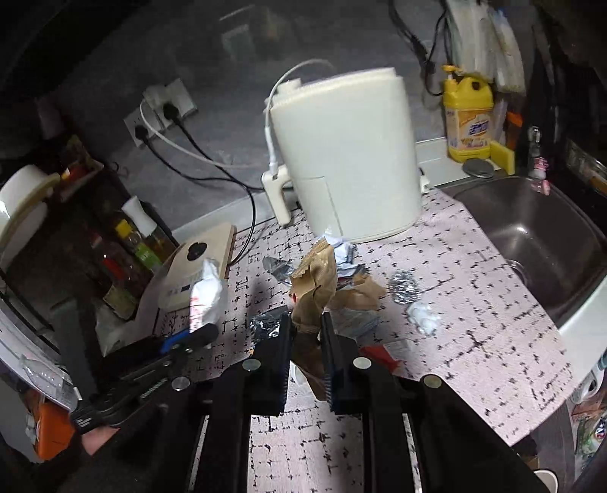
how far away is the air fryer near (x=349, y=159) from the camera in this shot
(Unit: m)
It's roughly 0.263 m from the lens.
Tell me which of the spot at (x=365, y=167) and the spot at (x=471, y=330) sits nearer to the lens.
The spot at (x=471, y=330), it seems.
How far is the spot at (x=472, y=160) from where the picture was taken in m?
Close to 0.405 m.
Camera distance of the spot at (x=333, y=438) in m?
Roughly 0.190 m from the viewpoint.
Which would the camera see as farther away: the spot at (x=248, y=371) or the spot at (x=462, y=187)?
The spot at (x=462, y=187) lies farther out.
